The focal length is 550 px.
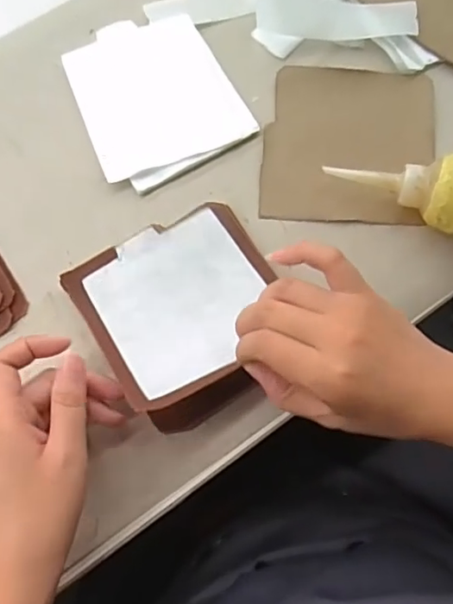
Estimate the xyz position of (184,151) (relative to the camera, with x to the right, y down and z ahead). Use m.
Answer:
(-0.032, -0.114, 0.411)

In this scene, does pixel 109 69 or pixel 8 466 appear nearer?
pixel 8 466

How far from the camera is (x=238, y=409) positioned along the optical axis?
38.5 cm

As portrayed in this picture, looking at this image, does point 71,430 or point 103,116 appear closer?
point 71,430

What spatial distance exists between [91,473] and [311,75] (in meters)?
0.335

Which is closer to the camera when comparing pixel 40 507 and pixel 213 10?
pixel 40 507

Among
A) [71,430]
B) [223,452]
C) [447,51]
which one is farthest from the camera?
[447,51]

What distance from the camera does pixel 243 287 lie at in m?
0.380

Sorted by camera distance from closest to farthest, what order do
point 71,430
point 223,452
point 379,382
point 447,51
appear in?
point 379,382 < point 71,430 < point 223,452 < point 447,51

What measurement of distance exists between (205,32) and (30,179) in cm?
17.8

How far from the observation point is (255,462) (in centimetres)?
47.3

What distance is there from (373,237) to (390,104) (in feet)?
0.360

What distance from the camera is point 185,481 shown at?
380 mm

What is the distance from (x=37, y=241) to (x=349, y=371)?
250 mm

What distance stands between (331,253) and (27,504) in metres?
0.216

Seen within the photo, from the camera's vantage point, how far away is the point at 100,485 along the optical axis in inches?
14.90

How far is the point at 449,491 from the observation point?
490 mm

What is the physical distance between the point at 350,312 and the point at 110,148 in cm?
22.6

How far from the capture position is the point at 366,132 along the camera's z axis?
0.417 metres

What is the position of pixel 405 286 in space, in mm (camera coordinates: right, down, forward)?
(136, -12, 407)

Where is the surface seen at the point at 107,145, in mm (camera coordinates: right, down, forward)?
(-89, -118, 410)

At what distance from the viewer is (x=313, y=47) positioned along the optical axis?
0.427m

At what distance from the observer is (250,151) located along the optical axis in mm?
413
